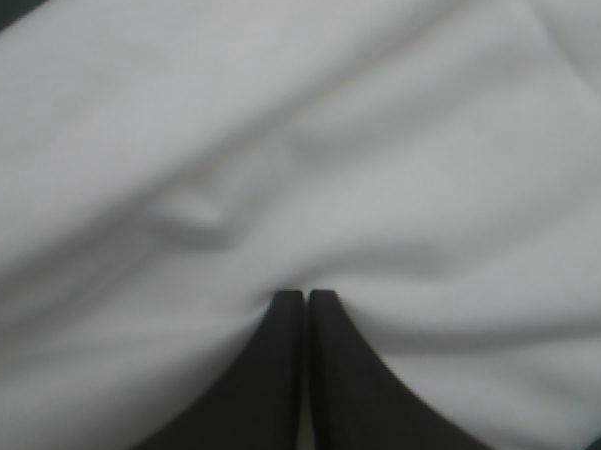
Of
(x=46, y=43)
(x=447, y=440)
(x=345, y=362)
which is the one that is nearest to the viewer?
(x=447, y=440)

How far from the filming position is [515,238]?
0.13m

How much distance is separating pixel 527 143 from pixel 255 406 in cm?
9.8

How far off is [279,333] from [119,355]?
4.6cm

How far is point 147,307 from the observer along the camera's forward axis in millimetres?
121

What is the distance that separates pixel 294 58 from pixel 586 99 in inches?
3.08

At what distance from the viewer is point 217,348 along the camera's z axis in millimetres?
120

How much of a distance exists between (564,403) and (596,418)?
0.01 metres

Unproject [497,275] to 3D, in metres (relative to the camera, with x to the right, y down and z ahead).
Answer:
(0.051, 0.013, 0.129)

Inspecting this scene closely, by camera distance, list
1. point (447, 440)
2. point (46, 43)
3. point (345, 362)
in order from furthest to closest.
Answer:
point (46, 43) → point (345, 362) → point (447, 440)

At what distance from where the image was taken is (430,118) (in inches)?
4.93

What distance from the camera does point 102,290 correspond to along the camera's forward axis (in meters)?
0.12

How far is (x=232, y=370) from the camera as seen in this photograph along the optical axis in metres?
0.08

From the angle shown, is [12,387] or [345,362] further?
[12,387]

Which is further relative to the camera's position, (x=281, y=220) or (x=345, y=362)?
(x=281, y=220)

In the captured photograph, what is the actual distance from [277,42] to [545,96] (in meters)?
0.07

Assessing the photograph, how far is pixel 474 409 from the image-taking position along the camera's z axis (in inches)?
5.13

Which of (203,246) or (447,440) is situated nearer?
(447,440)

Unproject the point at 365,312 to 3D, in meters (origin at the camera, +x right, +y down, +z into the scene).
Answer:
(0.016, 0.022, 0.124)

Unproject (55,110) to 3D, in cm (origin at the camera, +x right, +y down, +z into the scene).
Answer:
(-5.7, -2.7, 11.7)

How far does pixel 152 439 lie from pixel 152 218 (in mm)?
63

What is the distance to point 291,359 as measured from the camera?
0.09 meters

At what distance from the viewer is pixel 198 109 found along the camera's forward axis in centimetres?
11.7
